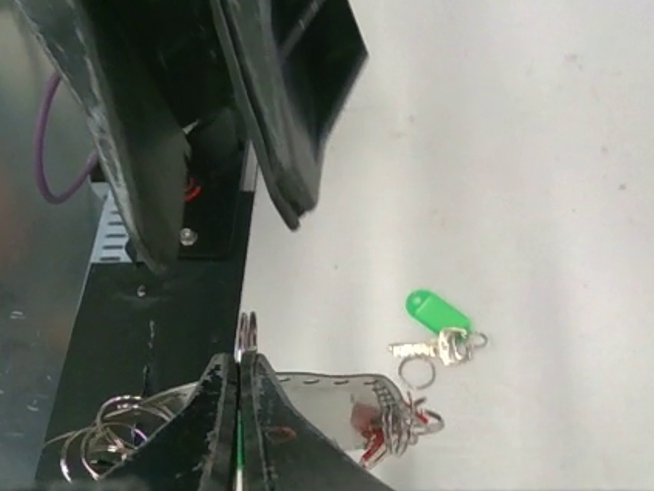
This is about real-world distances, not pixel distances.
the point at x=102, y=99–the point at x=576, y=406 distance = 36.5 cm
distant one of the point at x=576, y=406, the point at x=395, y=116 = The point at x=395, y=116
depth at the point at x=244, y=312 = 47.1 cm
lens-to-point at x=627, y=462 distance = 40.4 cm
